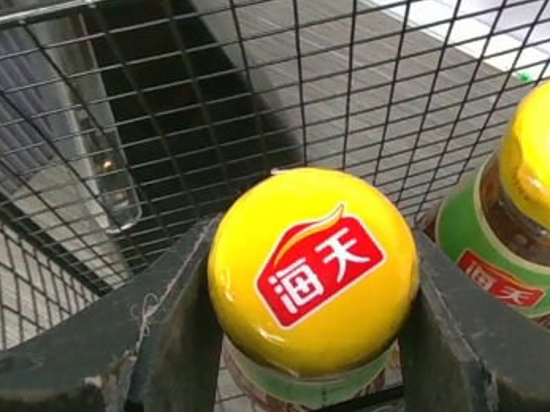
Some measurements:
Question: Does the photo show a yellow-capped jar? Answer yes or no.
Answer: yes

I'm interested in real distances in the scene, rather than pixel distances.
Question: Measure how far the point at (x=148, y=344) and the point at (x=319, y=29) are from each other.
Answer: 13.3 inches

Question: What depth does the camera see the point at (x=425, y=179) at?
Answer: 14.4 inches

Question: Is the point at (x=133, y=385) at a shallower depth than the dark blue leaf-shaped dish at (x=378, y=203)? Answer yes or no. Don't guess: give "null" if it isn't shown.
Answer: null

